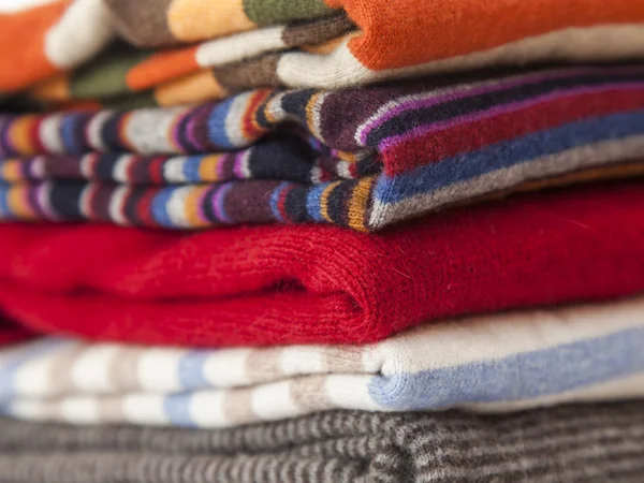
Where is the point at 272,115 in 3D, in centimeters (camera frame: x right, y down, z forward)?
(-3, -7, 43)

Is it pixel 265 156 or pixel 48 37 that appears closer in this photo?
pixel 265 156

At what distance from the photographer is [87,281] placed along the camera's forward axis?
0.55 m

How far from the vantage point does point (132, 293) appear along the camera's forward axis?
52 cm

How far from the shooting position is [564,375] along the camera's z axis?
48cm

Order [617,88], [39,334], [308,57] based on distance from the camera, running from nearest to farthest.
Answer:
1. [308,57]
2. [617,88]
3. [39,334]

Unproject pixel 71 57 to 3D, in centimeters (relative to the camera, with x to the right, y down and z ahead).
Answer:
(-17, -12, 54)

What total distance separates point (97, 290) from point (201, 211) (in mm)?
135

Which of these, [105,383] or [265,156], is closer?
[265,156]

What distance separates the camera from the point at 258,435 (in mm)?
470

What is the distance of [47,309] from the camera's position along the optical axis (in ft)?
1.85

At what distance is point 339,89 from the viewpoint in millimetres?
412

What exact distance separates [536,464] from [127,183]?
0.31m

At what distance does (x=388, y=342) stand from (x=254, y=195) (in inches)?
4.4

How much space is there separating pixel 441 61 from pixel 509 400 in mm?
198

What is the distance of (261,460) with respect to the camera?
46 cm

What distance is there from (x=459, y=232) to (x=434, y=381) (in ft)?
0.28

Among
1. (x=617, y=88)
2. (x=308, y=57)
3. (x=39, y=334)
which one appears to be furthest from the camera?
(x=39, y=334)

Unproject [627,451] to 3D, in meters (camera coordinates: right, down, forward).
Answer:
(0.19, 0.13, 0.51)

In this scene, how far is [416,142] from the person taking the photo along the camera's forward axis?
0.39 meters

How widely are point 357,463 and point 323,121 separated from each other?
18cm

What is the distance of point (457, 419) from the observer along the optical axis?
0.44 metres

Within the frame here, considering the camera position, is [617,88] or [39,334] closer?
[617,88]
